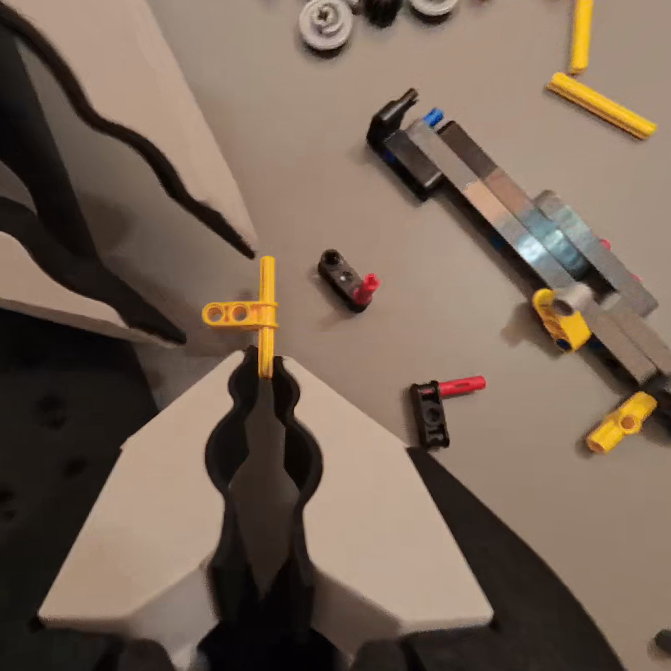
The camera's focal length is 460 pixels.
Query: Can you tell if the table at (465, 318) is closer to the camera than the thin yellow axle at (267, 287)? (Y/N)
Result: N
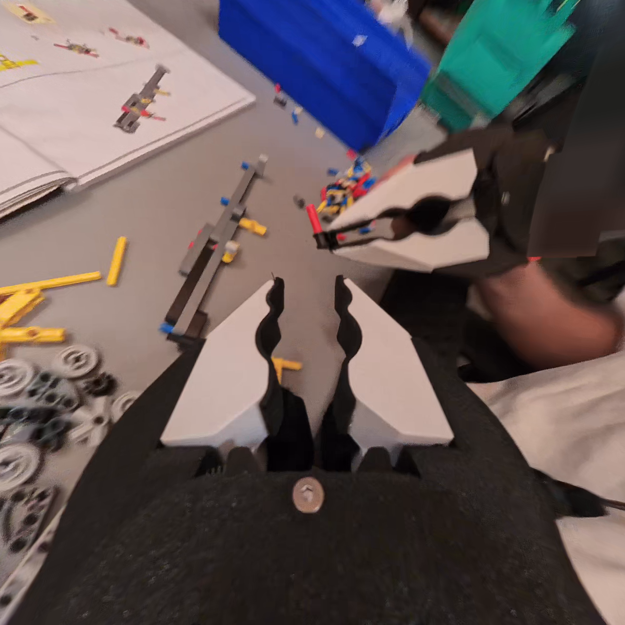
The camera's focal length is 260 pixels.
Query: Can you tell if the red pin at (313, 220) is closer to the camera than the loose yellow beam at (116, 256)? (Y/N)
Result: Y
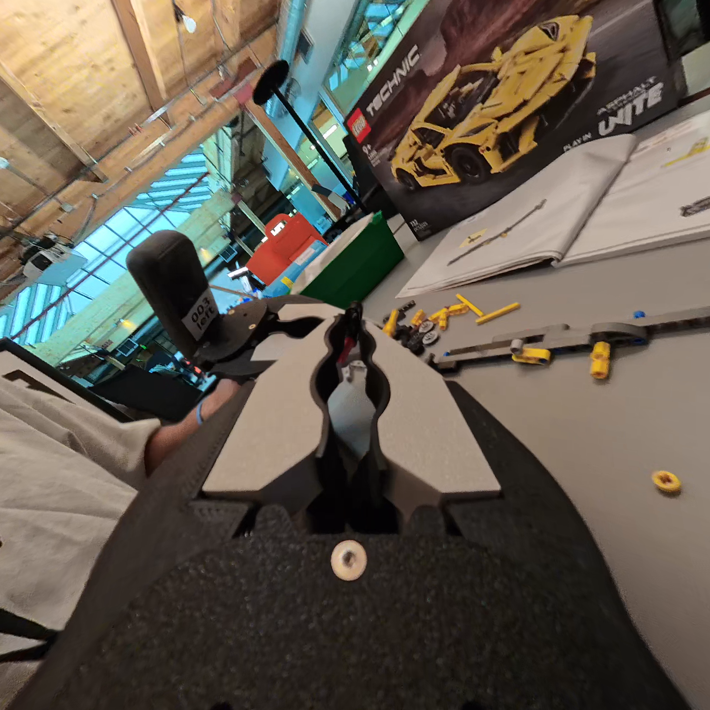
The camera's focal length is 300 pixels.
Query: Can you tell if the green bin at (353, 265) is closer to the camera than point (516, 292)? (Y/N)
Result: N
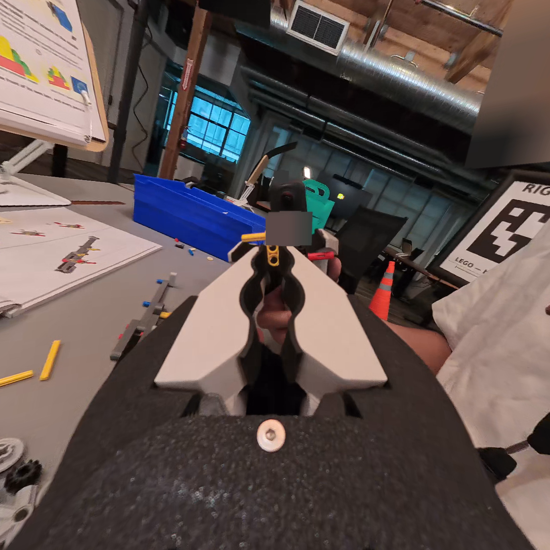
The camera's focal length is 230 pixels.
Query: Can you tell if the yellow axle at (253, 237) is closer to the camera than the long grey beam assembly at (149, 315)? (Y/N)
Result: Y
